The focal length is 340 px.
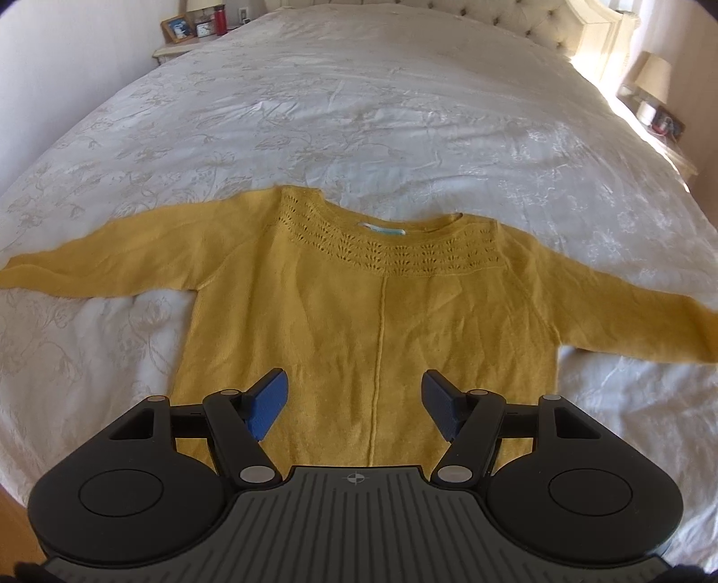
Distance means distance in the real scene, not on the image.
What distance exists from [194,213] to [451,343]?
1.102 feet

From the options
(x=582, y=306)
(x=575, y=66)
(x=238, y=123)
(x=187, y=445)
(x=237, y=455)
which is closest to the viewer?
(x=237, y=455)

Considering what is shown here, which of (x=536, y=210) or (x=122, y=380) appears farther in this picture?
(x=536, y=210)

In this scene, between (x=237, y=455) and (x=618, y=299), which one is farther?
(x=618, y=299)

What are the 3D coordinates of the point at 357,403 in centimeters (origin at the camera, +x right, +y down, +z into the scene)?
(0.1, 8.5, 26.5)

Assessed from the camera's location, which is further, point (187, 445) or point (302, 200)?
point (302, 200)

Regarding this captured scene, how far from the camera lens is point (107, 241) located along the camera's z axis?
341 mm

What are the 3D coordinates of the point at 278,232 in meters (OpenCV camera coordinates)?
(-0.087, -0.075, 0.359)

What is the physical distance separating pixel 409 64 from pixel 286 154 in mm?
578

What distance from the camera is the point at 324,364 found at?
28.3 cm

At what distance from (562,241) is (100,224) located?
0.642 m

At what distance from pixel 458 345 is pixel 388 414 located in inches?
3.70

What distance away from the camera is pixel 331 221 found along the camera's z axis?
0.376 m

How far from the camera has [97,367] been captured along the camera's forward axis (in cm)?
26.1

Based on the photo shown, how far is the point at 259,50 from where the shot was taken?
755 millimetres

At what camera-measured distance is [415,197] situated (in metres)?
0.410

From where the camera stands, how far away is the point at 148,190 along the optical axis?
1.299 feet

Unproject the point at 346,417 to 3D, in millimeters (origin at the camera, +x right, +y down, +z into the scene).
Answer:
(-8, 95, 258)

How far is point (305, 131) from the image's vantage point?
19.24 inches

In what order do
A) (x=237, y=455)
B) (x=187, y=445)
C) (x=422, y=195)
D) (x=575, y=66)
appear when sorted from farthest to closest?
(x=575, y=66) → (x=422, y=195) → (x=187, y=445) → (x=237, y=455)

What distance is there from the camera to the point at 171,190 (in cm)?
39.7

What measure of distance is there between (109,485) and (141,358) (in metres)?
0.275

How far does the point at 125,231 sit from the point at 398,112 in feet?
1.635
